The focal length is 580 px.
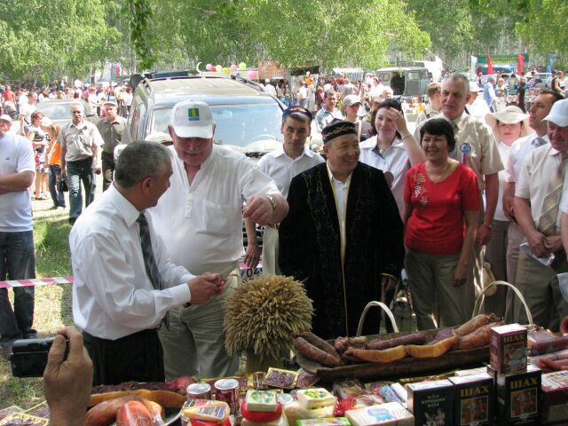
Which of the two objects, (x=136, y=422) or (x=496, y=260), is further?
(x=496, y=260)

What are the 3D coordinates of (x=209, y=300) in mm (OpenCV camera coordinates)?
(-450, 524, 3508)

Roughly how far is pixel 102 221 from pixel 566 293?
2844mm

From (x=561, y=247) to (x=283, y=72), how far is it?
29.0 m

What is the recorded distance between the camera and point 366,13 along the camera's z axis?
2442 centimetres

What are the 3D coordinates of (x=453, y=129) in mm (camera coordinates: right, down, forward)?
(1349, -669, 4668)

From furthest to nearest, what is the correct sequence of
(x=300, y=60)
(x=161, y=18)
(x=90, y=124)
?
(x=161, y=18) > (x=300, y=60) > (x=90, y=124)

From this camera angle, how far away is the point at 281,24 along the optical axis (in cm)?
2398

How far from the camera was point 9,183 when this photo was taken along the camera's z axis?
5.28m

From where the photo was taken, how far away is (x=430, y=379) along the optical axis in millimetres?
2830

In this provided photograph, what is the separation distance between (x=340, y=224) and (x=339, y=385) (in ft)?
5.04

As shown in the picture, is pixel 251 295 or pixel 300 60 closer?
pixel 251 295

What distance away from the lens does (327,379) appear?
2885 millimetres

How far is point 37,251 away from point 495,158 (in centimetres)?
672

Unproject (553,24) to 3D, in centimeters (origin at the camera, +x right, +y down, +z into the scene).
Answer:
(884, -619, 1919)

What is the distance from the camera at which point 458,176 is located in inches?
176

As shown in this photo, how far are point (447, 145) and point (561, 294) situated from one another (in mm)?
1370

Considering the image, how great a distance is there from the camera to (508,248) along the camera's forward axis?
511 cm

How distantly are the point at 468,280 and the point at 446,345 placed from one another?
1.75 metres

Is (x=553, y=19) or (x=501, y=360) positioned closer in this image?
(x=501, y=360)

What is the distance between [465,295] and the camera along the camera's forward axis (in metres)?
4.58

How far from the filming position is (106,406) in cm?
251

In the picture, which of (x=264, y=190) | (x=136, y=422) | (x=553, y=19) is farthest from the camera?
(x=553, y=19)
